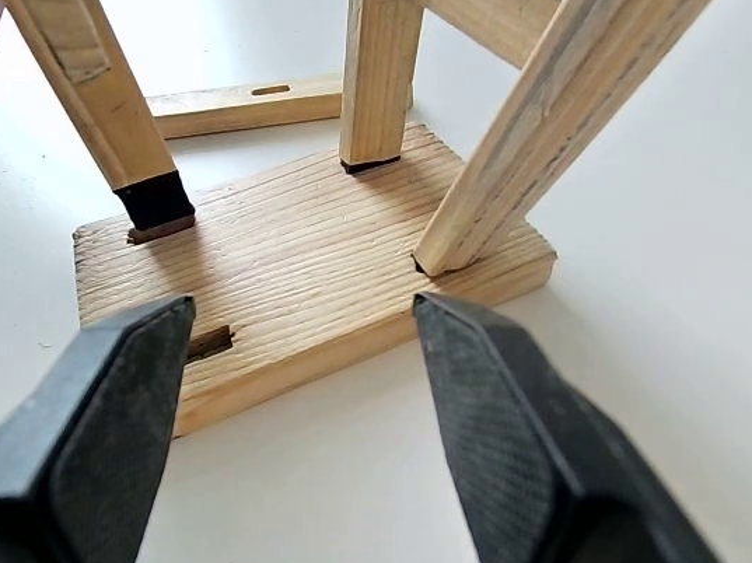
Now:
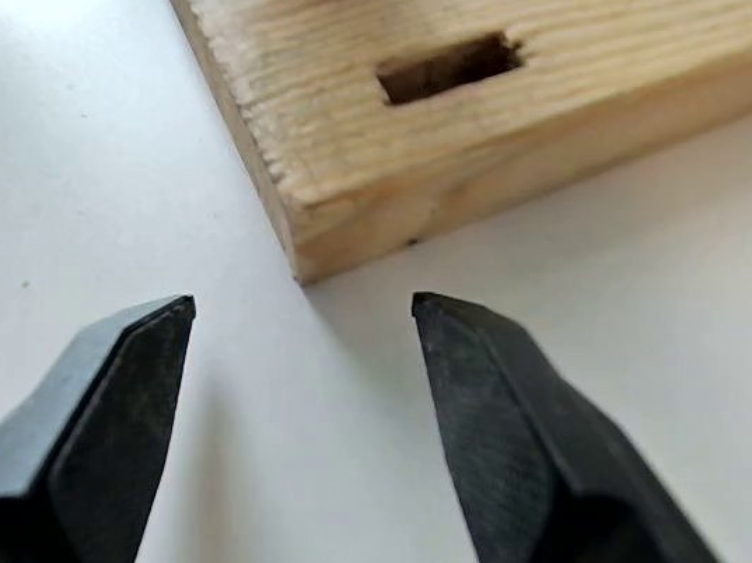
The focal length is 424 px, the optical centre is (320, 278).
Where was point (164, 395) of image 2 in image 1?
on the gripper
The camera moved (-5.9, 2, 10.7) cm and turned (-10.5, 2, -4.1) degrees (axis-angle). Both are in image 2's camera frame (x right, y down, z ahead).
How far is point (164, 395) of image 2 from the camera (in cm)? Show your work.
Same point in image 1: it moves with the camera, so can't triangulate
Depth by eye ≈ 8.4 cm
